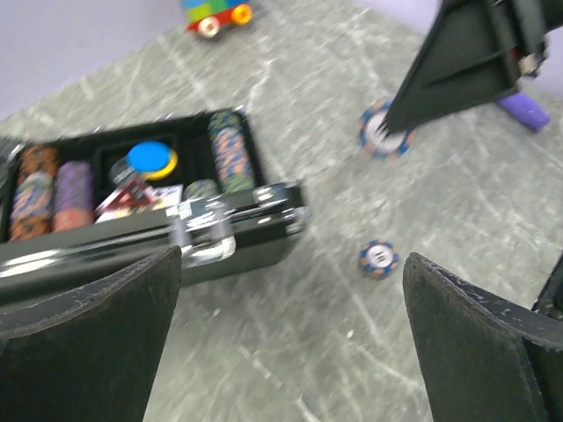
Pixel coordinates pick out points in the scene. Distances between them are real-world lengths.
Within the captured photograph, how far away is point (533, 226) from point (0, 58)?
73.7cm

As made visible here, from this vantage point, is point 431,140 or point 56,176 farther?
point 431,140

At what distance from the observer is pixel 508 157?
509 mm

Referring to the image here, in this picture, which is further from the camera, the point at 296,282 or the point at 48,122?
the point at 48,122

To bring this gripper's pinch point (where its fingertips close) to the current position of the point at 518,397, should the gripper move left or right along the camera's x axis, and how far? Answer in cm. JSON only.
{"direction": "right", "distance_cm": 3.9}

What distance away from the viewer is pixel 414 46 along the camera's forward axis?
2.138 ft

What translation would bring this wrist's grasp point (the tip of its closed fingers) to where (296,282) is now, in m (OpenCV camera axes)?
(0.013, 0.061, 0.274)

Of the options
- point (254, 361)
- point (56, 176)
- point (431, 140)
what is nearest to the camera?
point (254, 361)

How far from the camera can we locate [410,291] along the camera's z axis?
136mm

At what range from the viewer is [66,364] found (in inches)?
3.20

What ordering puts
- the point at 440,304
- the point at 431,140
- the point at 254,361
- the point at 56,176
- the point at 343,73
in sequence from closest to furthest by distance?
the point at 440,304, the point at 254,361, the point at 56,176, the point at 431,140, the point at 343,73

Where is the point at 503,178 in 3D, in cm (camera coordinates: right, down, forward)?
(29.9, -4.3, 49.0)

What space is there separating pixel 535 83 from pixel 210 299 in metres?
0.63

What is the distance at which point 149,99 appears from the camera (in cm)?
59.3

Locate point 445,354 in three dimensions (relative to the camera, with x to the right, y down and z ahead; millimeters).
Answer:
(45, 39, 101)

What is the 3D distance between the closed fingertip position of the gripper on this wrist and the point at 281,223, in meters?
0.06

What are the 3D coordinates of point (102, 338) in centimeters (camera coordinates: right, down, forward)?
(-4.4, 3.1, 9.5)

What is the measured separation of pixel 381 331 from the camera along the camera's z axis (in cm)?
39.0

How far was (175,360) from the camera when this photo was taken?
0.38 metres

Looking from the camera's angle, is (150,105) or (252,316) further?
(150,105)

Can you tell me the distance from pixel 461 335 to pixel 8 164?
0.56m

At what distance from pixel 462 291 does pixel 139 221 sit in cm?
16.1

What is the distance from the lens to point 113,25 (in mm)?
621

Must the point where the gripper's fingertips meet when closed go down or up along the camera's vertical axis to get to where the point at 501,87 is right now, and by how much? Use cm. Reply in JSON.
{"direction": "up", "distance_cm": 9.1}

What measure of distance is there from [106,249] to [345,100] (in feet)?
1.53

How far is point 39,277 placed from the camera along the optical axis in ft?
0.63
